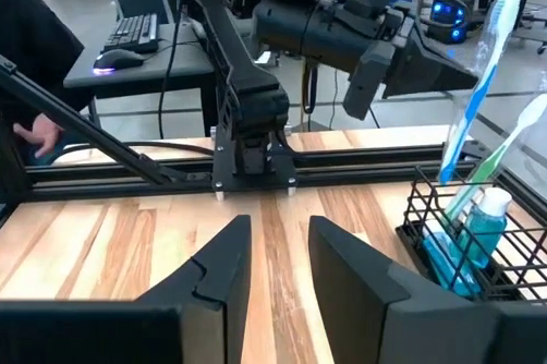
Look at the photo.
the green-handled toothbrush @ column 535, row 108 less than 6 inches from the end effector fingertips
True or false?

False.

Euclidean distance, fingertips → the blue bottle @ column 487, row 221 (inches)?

13.1 inches.

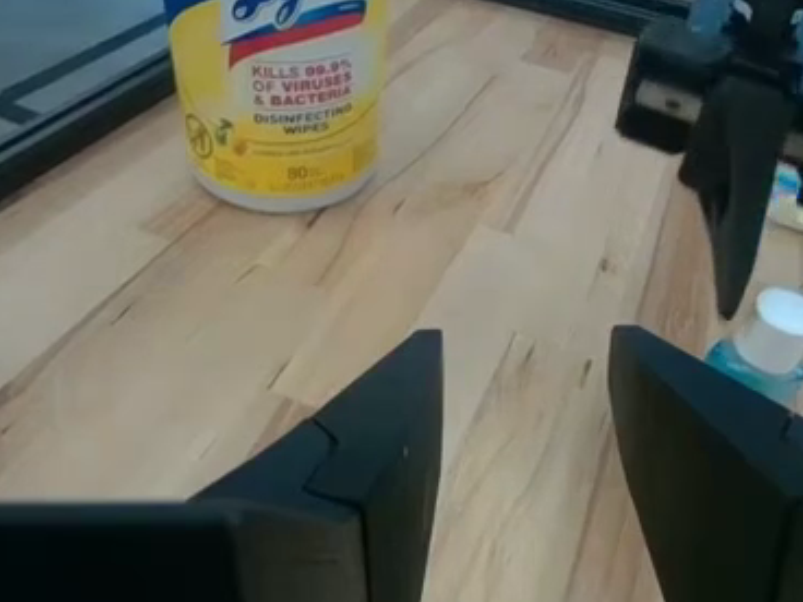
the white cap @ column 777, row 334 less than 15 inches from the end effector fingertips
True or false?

True.

